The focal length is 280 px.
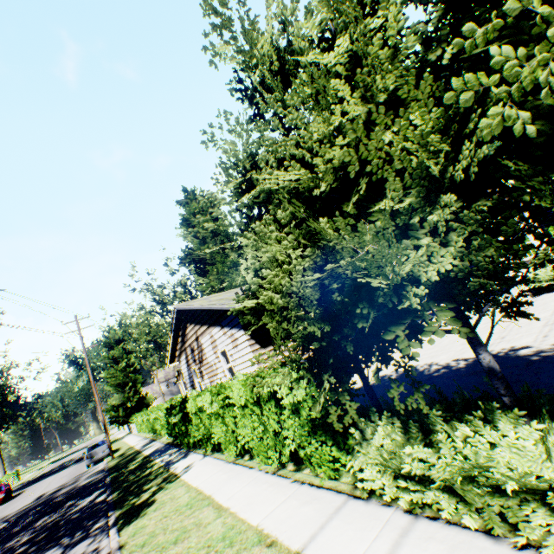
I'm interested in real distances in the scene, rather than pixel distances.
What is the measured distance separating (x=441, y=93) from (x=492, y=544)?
4193 mm

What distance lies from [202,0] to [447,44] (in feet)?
10.3

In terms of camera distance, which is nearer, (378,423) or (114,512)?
(378,423)

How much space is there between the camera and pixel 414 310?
120 inches

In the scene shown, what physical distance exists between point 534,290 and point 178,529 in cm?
1591

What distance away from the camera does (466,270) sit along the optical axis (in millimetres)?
2352

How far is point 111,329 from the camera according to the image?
4431cm

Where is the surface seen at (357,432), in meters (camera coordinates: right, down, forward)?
(1.33, 2.58, 4.61)

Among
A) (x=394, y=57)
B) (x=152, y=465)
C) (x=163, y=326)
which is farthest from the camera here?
(x=163, y=326)

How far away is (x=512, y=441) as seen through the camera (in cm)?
292

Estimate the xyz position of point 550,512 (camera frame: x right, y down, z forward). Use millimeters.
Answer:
(2630, 2272, 2668)

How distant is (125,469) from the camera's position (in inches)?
586

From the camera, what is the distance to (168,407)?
16.9 metres

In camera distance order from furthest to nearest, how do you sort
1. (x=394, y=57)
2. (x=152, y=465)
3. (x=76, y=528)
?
(x=152, y=465) > (x=76, y=528) > (x=394, y=57)

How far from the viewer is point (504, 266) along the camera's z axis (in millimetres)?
2193

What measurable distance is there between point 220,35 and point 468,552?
22.1 ft

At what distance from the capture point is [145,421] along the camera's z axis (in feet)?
88.8

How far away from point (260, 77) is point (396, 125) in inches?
112

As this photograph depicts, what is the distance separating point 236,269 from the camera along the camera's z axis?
2534 cm

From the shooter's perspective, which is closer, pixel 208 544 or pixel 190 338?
pixel 208 544

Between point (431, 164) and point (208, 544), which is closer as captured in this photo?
point (431, 164)

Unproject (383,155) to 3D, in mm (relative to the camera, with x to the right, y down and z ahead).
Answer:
(914, -1048, 2387)

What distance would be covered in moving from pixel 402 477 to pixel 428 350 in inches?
347
